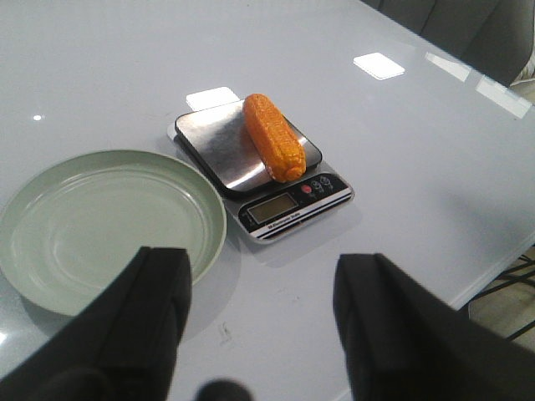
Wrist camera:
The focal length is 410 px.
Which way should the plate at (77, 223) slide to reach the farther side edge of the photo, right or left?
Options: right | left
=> right
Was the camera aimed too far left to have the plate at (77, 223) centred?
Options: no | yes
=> no
